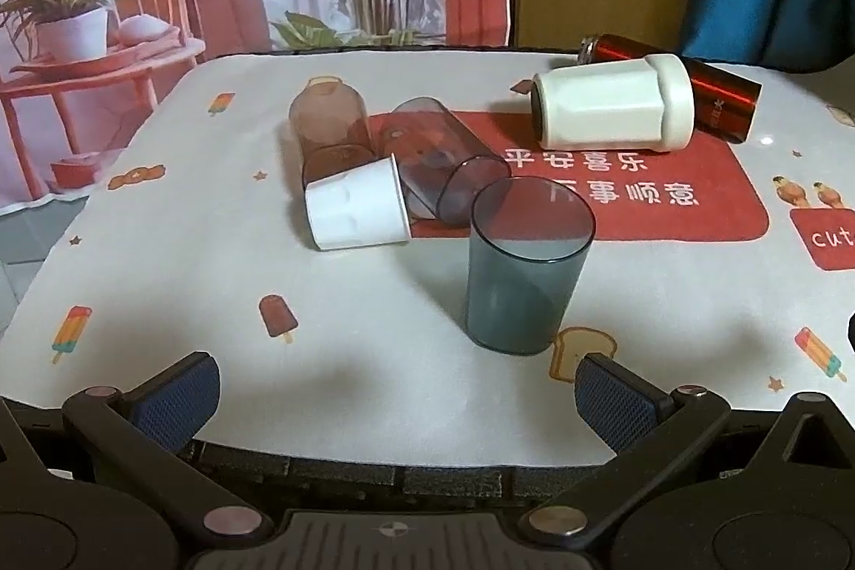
<question>the small white cup at pixel (355, 207) how wide
(Unit: cm) Leave out the unit.</question>
<answer>6.7</answer>
<question>How wide do my fingers need to spread to hold the grey-blue translucent cup at pixel (532, 233) (cm)? Leave out the unit.</question>
<answer>6.0</answer>
<question>From the image, estimate how long the grey-blue translucent cup at pixel (532, 233) really is. (Unit: cm) Leave out the unit.</question>
<answer>10.8</answer>
<question>Estimate the real-world distance between the grey-blue translucent cup at pixel (532, 233) and the red metallic bottle at pixel (725, 100). (Unit: cm) Leave out the unit.</question>
<answer>31.4</answer>
<question>Depth-wise, which is further back, the grey-blue translucent cup at pixel (532, 233) or the small white cup at pixel (355, 207)?</question>
<answer>small white cup</answer>
